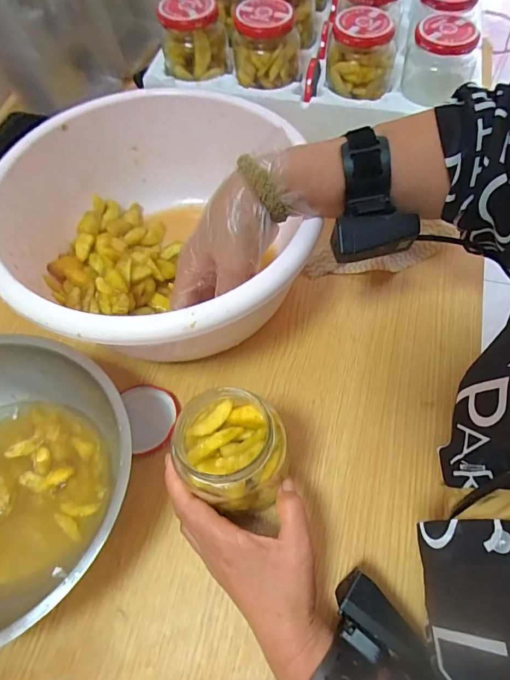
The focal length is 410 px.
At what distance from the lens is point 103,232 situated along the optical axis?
516 mm

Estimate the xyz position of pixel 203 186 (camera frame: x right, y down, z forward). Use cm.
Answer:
(-5.9, -18.9, 56.0)

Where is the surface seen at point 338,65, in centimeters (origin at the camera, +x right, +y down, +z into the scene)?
(10.3, -32.1, 52.0)

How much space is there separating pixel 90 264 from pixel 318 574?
39.6cm

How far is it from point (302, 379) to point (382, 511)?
150 mm

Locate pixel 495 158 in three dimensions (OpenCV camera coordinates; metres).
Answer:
(0.175, -0.130, 0.295)

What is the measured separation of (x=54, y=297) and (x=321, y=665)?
40.1 centimetres

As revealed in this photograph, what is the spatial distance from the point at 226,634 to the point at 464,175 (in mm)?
402

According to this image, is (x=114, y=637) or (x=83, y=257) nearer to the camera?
(x=114, y=637)

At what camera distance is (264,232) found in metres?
0.348

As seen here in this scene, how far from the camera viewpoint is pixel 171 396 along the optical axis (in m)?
0.423

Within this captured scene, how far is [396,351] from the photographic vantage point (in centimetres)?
43.0

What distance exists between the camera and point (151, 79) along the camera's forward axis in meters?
0.568

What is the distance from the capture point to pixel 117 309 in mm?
439

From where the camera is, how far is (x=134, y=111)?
1.569 feet

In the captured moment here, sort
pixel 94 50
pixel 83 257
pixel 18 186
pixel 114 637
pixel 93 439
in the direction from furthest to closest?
pixel 94 50 → pixel 83 257 → pixel 18 186 → pixel 93 439 → pixel 114 637

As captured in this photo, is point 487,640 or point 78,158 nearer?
point 487,640

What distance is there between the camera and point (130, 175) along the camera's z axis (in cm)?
54.3

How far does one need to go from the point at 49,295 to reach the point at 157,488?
0.219 m

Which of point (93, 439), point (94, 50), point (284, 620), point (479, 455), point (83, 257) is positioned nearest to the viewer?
point (479, 455)

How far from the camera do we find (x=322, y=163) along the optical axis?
0.331 metres

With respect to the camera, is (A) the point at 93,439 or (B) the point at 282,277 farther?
(A) the point at 93,439

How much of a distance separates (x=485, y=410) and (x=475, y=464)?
0.033 m
